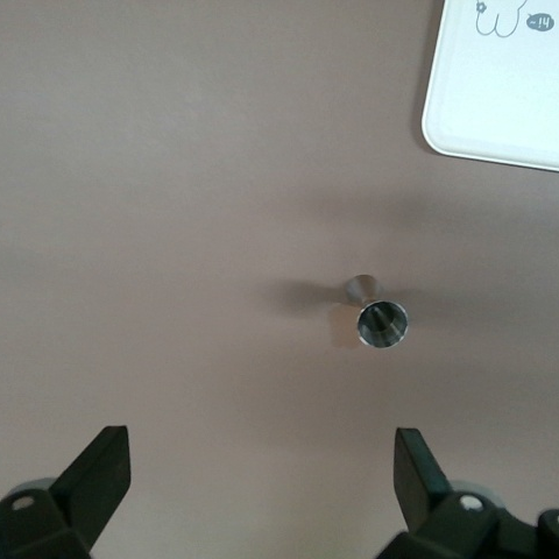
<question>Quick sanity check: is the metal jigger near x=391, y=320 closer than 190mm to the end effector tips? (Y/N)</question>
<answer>N</answer>
